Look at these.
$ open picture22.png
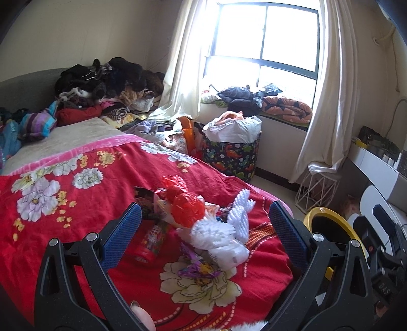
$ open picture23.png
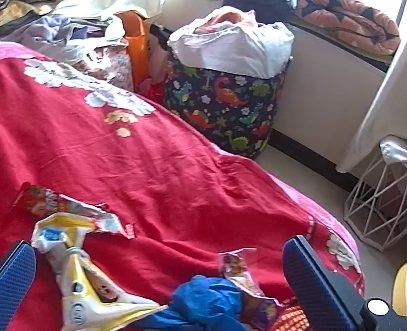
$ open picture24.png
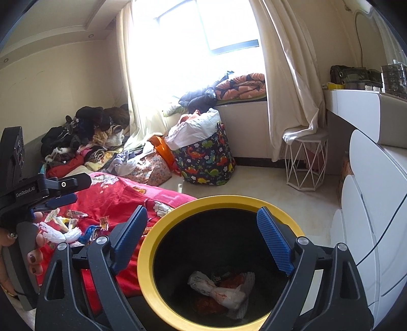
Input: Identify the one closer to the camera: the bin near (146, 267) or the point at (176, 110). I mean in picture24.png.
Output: The bin near (146, 267)
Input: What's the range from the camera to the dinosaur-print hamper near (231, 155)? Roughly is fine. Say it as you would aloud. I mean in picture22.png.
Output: One hundred twenty-eight centimetres
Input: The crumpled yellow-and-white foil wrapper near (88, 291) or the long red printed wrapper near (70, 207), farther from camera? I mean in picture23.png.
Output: The long red printed wrapper
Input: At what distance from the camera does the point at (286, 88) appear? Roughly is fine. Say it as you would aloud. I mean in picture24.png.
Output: Ninety-two centimetres
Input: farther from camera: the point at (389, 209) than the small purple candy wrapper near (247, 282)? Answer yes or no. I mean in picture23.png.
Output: Yes
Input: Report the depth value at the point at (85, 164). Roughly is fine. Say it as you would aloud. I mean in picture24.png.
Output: One hundred forty-four centimetres
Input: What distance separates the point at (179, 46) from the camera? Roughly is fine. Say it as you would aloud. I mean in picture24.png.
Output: One hundred ninety-nine centimetres
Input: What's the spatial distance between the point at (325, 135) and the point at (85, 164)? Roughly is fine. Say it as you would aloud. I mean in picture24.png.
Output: Two hundred twenty-nine centimetres
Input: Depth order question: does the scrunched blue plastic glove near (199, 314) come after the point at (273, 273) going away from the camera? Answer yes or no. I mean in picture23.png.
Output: No
